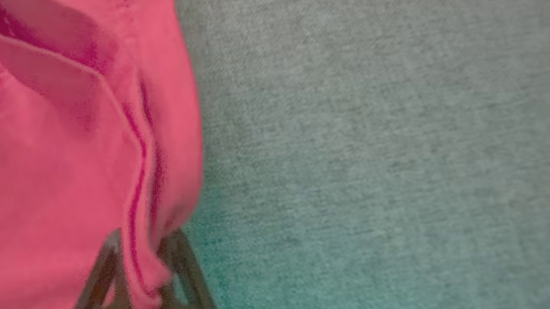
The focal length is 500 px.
What's the distance from my viewpoint to point [209, 19]? Roughly is fine.
Depth: 15 centimeters.
Depth of point [399, 112] from the viewer? Roughly is fine.
It's 14 centimeters away.
What's the spatial distance between point [542, 135] and point [399, 112]? Roughly is fine.
Just about 3 centimeters.
Find the real distance, not the image one, between point [76, 144] and point [388, 87]. Roughly is fine.
Roughly 8 centimeters in a straight line.
Tell me which of point [388, 87] and point [76, 144] is more distant from the lens.
I think point [388, 87].
Guess how far point [310, 305] is from the lens. Roughly is fine.
The camera is 12 centimeters from point [310, 305].
From where this photo was taken, how far away is point [424, 183]? Roughly is fine.
Close to 13 centimeters.
what is distance of point [542, 135] to the camera
Roughly is fine.
About 14 centimeters from the camera.
